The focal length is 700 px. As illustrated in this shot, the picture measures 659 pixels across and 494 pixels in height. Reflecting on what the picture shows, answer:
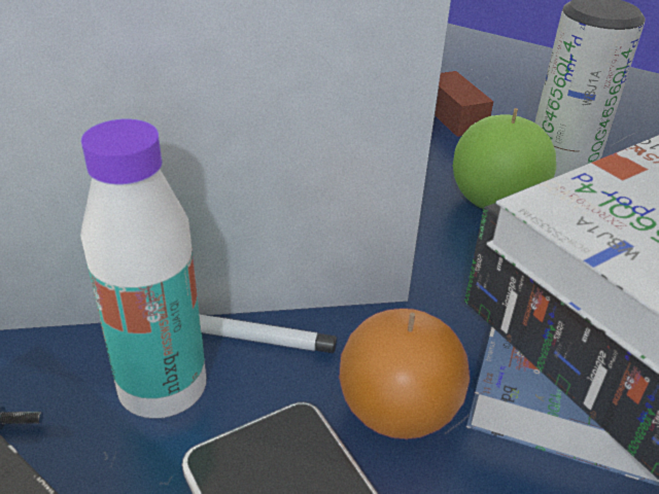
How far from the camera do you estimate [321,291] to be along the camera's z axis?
1.354 feet

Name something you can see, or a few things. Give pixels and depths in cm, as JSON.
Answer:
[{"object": "bolt", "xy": [19, 417], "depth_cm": 34.0}, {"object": "block", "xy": [460, 103], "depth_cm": 57.8}, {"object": "can", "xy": [587, 77], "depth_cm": 46.6}, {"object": "bottle", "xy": [141, 271], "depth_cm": 29.3}]

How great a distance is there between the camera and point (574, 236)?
289mm

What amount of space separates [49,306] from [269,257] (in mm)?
126

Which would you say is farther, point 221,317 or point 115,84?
point 221,317

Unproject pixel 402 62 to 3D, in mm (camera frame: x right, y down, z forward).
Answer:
(34, -87, 329)

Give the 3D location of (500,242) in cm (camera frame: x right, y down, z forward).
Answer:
(7.8, -0.2, 31.6)

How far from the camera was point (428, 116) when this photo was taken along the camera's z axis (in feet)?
1.146

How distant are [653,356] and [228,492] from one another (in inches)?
7.39

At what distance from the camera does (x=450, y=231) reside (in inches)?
19.12

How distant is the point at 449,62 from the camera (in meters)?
0.713

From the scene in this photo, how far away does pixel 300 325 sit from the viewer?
40.7cm

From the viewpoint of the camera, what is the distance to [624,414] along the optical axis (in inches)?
12.08

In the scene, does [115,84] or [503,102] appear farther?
[503,102]

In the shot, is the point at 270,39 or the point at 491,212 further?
the point at 491,212

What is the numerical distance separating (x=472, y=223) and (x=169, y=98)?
0.819 ft

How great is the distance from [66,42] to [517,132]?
0.958 feet

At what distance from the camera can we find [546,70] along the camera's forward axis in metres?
0.706
